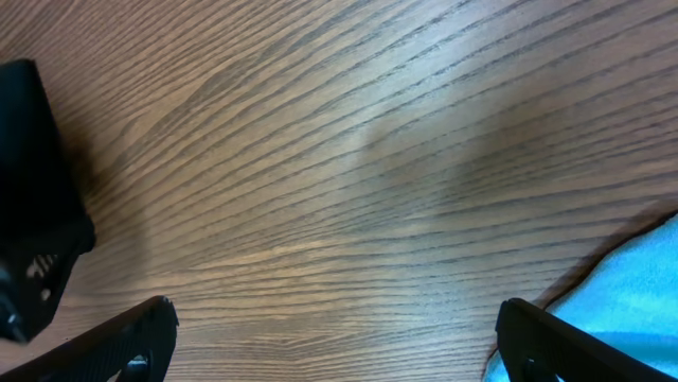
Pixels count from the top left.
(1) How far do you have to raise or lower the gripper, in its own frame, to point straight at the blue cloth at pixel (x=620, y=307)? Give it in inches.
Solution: 2.1 down
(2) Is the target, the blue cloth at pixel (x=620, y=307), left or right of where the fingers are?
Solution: right
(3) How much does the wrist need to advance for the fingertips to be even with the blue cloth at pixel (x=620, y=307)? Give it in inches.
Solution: 2.3
